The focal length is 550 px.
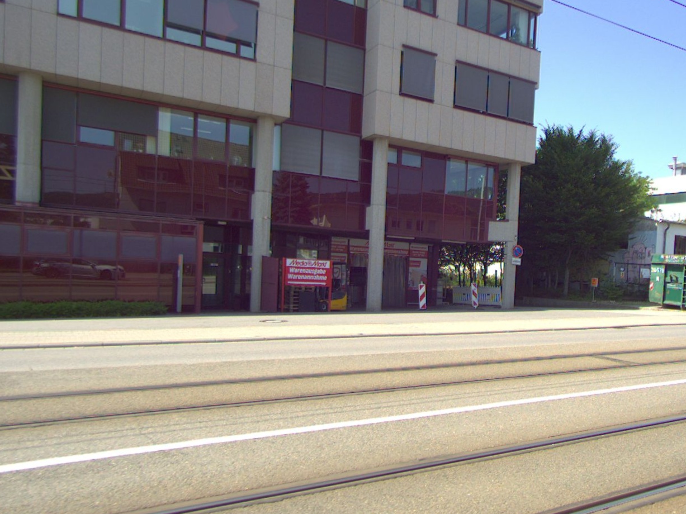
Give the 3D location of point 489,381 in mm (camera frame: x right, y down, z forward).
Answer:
(1738, 1413, 6322)

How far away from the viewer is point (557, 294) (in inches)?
1196

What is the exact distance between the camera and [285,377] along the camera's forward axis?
654cm

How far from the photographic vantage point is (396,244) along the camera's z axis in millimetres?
30420

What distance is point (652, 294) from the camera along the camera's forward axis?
25.1m

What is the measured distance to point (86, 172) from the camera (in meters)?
19.6

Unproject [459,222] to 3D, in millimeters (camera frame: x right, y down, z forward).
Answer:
(5597, -1591, 26099)

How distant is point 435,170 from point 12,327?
60.5ft

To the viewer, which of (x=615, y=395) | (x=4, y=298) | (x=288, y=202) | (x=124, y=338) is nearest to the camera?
(x=615, y=395)

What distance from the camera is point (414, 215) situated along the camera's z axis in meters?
25.1

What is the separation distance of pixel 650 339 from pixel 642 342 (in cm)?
72

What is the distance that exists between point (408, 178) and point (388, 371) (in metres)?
18.9

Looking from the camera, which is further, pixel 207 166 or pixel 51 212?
pixel 207 166

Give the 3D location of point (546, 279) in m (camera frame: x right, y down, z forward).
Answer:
(12.24, 1.31, 32.04)

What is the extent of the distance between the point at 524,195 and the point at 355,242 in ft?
32.2

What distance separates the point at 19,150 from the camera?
18.2 m

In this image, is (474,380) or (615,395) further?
(474,380)

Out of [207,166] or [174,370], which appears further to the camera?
[207,166]

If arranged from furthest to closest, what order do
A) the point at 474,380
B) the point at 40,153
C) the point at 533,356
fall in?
1. the point at 40,153
2. the point at 533,356
3. the point at 474,380

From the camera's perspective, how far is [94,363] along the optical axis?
7094 millimetres

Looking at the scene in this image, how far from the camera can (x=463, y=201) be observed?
2631cm

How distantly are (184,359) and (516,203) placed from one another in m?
26.3

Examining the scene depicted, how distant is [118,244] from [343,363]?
511 inches
